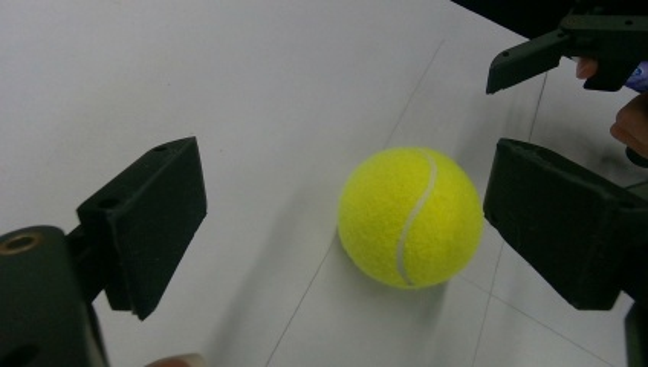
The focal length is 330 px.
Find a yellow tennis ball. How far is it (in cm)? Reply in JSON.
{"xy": [410, 217], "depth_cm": 13.1}
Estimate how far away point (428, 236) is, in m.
0.131
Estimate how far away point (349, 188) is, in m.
0.153
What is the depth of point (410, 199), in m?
0.133
